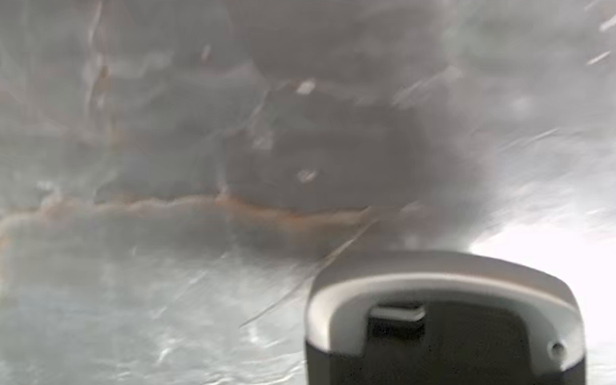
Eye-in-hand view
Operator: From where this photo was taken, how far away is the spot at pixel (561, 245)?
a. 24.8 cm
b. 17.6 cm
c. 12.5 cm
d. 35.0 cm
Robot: c
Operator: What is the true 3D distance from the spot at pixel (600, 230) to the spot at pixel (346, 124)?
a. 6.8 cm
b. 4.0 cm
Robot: a
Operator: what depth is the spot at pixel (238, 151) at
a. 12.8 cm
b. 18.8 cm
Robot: a
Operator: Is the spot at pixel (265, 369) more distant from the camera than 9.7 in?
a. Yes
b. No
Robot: b
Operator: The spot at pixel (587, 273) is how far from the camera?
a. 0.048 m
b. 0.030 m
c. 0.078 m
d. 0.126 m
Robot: d
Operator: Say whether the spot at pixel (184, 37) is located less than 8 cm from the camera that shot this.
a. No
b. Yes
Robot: a
